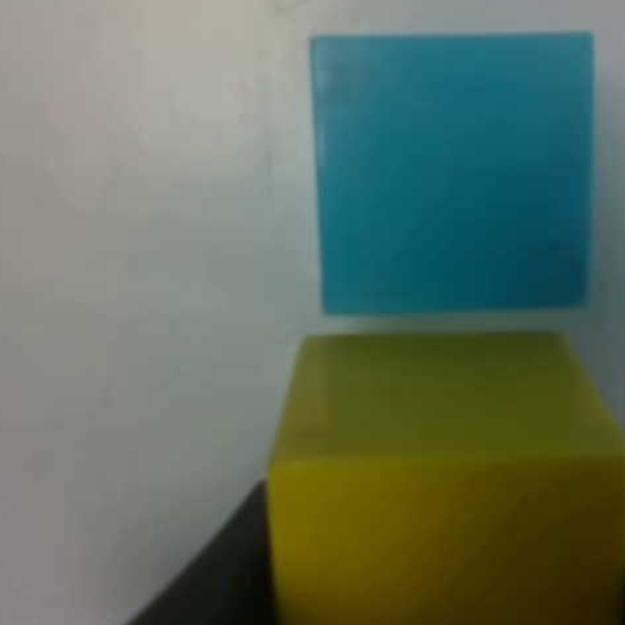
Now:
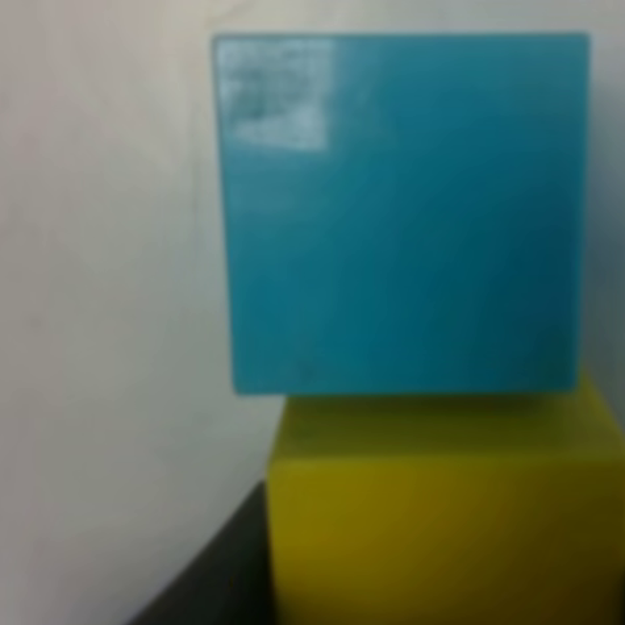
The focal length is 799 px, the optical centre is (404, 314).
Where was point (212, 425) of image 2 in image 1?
[279, 341]
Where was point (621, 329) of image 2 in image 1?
[622, 255]
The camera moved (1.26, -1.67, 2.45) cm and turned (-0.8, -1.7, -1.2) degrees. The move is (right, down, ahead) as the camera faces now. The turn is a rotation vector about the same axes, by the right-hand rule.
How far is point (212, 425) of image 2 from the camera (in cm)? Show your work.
Same point in image 1: (279, 341)
Lens distortion: small
Without the rotation = (279, 341) rotated by (0.8, 1.7, 1.2) degrees = (303, 327)
Parallax in y = 327 - 425 = -98 px
Pixels from centre = 327 - 314 = 13 px
Depth = (focal length * move down - pixels from centre * move ahead) / parallax = (799 * (-1.67) - 13 * 2.45) / (-98) = (-1334.33 - 31.85) / (-98) = -1366.18 / (-98) = 13.9 cm
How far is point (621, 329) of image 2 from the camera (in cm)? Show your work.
Same point in image 1: (622, 255)
Lens distortion: small
Without the rotation = (622, 255) rotated by (0.8, 1.7, 1.2) degrees = (649, 248)
Parallax in y = 248 - 329 = -81 px
Pixels from centre = 248 - 314 = -66 px
Depth = (focal length * move down - pixels from centre * move ahead) / parallax = (799 * (-1.67) - (-66) * 2.45) / (-81) = (-1334.33 - (-161.7)) / (-81) = -1172.63 / (-81) = 14.5 cm
